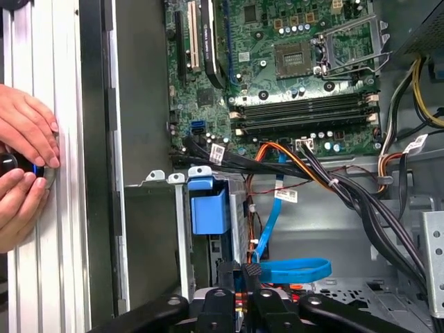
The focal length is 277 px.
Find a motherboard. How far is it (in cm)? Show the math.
Pixel: (291, 69)
Endpoints: (168, 78), (377, 78)
Size in pixels = 377 − 168 = 209 px
Real size ≈ 24.9 cm
Depth = focal length × real size ÷ size in pixels = 277 × 24.9 ÷ 209 = 33.0 cm
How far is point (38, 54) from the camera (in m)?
0.43
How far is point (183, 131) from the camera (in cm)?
34.9
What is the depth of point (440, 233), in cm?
15.8
